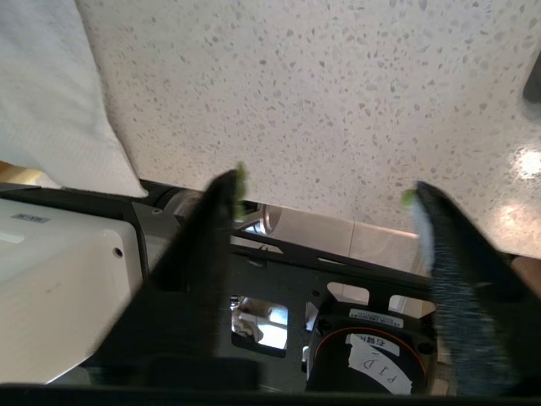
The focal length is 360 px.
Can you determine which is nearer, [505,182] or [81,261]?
[505,182]

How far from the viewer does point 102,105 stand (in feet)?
0.937

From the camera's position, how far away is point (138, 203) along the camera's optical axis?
0.371 metres

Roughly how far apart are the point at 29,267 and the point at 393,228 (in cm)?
29.4

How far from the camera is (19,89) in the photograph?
1.001 ft

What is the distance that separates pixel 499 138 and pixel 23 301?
0.366 meters

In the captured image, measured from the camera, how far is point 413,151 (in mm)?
220

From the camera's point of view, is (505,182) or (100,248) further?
(100,248)

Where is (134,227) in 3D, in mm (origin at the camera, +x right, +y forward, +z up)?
(-135, 372, -24)

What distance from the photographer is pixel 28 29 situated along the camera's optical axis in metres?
0.264

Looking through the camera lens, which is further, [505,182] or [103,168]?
[103,168]

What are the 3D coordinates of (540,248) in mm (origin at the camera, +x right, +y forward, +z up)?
(180, 229, -30)

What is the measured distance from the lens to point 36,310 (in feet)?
1.029

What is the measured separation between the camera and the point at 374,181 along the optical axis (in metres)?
0.242

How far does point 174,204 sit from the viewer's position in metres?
0.361

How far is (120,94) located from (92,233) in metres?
0.143

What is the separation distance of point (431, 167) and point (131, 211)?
0.285 m

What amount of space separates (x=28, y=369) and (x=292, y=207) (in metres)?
0.261

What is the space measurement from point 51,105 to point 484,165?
0.326m

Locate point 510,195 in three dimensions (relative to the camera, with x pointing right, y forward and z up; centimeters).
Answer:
(15.0, 21.7, 0.4)

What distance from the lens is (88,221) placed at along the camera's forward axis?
1.215 ft
